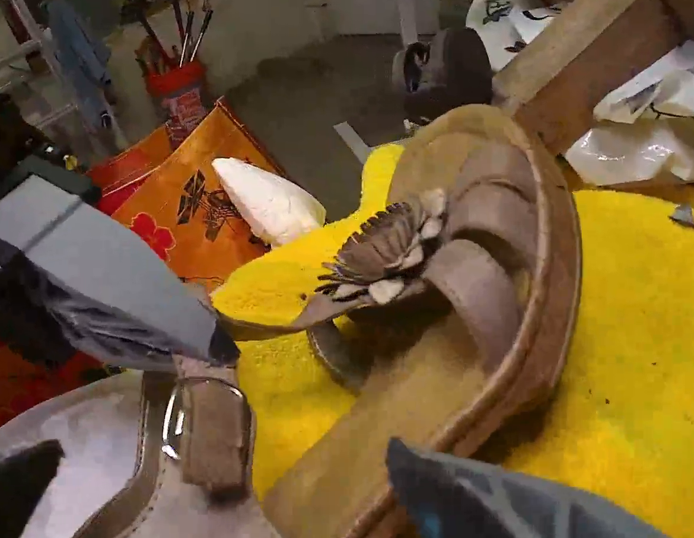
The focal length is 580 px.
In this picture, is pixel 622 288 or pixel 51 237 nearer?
pixel 51 237

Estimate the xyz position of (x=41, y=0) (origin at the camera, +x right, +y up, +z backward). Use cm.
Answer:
(-143.8, 133.7, -253.6)

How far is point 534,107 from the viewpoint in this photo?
0.995ft

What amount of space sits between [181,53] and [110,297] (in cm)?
323.4

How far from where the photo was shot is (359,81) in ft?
9.600

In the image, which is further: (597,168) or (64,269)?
(597,168)

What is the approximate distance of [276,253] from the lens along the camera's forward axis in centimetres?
31.0

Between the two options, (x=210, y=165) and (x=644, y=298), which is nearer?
(x=644, y=298)

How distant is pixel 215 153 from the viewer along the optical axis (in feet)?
1.390

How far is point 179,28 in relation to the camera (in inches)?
119.47

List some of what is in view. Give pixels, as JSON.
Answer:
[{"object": "small metal ring buckle", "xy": [203, 416]}]

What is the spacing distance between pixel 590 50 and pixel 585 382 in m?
0.173

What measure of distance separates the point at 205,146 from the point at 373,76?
266.1cm

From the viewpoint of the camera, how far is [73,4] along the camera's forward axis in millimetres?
2693

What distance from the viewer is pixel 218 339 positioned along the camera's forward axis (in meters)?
0.150

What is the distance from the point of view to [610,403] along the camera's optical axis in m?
0.200

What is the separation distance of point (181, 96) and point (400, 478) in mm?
3148

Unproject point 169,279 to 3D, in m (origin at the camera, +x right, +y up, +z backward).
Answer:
(-0.047, -0.002, -0.153)
